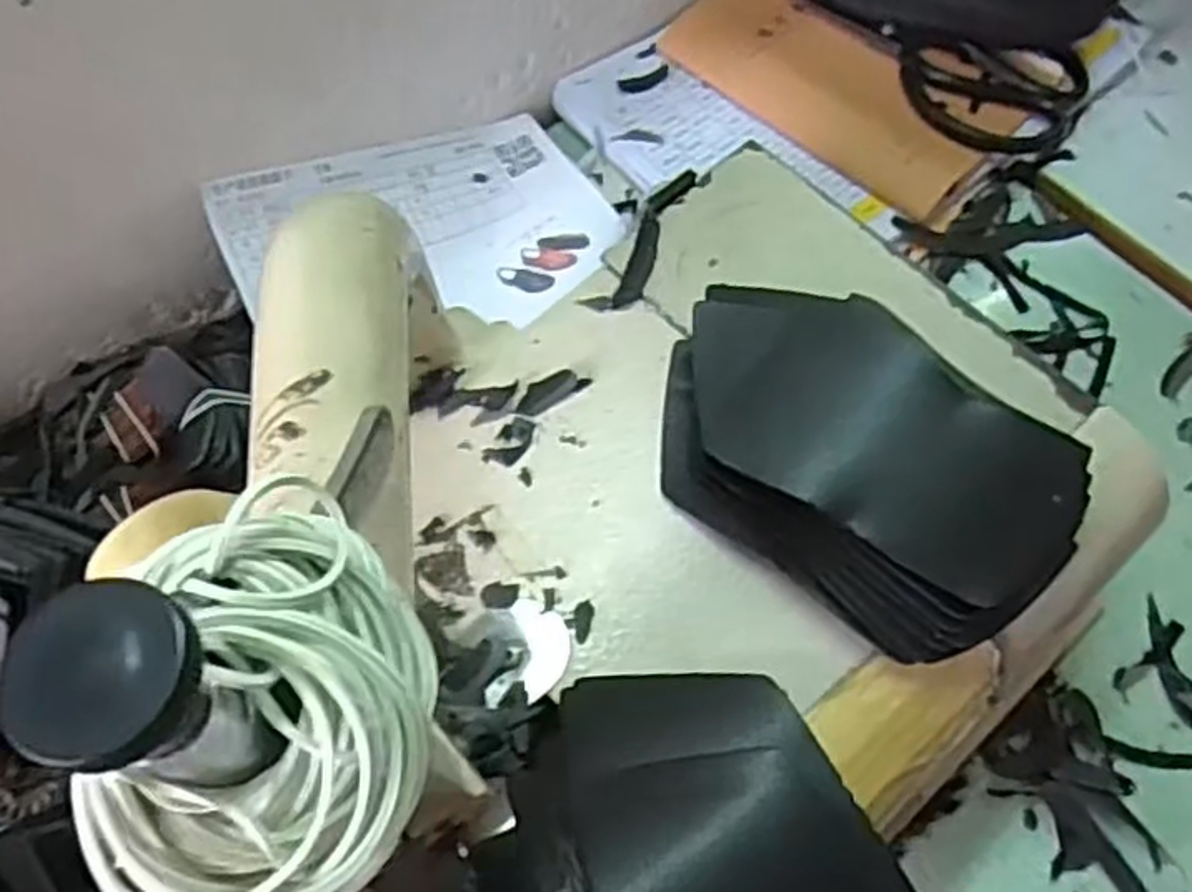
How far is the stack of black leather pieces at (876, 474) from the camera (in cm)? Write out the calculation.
Endpoints: (693, 310), (1064, 568)
True span: about 15.8 cm
Span in pixels = sqrt((1064 - 693)^2 + (568 - 310)^2) = 452 px
Focal length: about 990 px
Distance = focal length * true span / span in pixels = 990 * 15.8 / 452 = 34.6 cm
